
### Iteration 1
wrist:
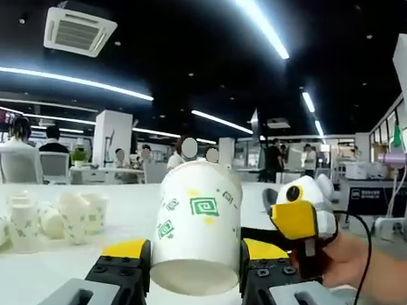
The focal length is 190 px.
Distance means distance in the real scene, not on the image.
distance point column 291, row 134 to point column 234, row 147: 1.9 m.
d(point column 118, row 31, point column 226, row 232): 2.8 m.
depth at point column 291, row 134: 5.3 m.
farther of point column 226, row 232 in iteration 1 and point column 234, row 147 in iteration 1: Point column 234, row 147 in iteration 1.
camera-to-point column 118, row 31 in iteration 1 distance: 2.0 m.

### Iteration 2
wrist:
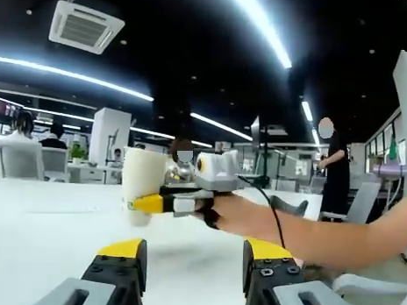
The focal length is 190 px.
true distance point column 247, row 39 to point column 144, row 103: 3.2 m.
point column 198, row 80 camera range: 3.4 m.
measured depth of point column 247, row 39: 2.1 m.
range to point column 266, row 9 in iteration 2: 1.6 m.
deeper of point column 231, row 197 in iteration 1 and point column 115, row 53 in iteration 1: Point column 115, row 53 in iteration 1.
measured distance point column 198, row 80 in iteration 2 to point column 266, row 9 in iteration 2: 2.0 m.
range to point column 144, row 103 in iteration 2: 4.6 m.
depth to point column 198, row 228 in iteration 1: 0.1 m.
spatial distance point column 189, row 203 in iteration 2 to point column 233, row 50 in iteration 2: 2.7 m.
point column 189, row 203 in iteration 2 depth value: 0.3 m.
